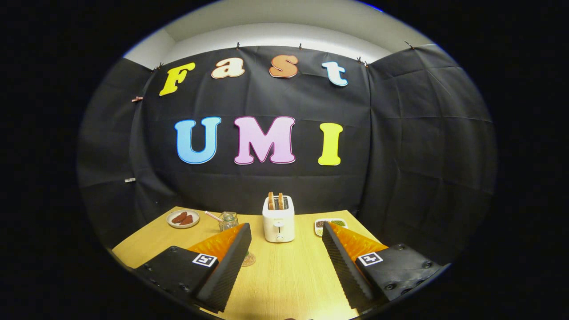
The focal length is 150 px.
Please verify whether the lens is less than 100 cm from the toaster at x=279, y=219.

Yes

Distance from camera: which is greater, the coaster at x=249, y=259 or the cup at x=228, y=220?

The cup is further.

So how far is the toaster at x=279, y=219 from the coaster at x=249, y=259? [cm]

Straight line: 21.1 cm.

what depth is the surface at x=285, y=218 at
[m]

Roughly 0.495 m.

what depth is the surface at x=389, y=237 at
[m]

Somewhere near 0.700 m.

